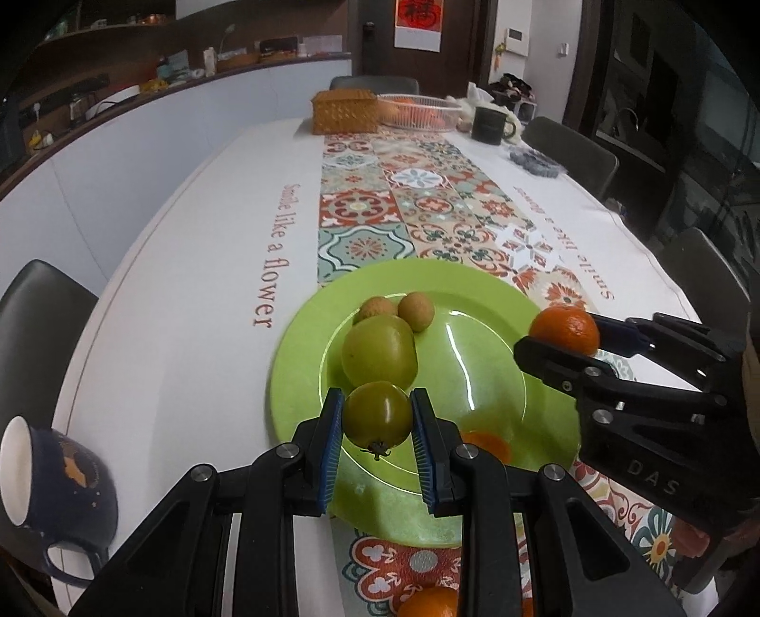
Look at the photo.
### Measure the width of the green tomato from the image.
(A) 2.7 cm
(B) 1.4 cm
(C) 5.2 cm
(A) 2.7 cm

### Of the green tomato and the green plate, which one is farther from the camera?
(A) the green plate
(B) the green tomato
(A) the green plate

